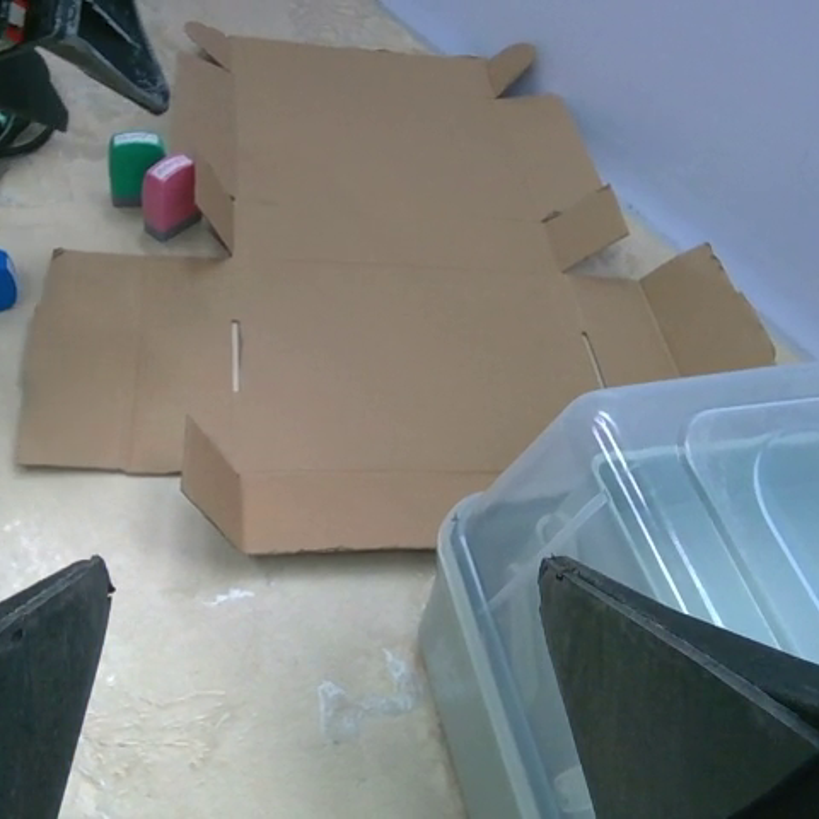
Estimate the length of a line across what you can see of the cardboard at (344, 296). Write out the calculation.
Real span: about 48.7 cm
Opposite edges: (47, 276), (757, 324)
Span in pixels = sqrt((757 - 47)^2 + (324 - 276)^2) = 712 px
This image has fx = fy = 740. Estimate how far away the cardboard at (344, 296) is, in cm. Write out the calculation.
Distance from the camera = focal length * real span / span in pixels = 740 * 48.7 / 712 = 50.6 cm
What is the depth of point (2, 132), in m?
0.543
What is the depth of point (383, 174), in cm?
62.2
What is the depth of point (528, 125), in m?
0.689
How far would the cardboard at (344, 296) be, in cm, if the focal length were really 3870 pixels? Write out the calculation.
Distance from the camera = focal length * real span / span in pixels = 3870 * 48.7 / 712 = 264.7 cm
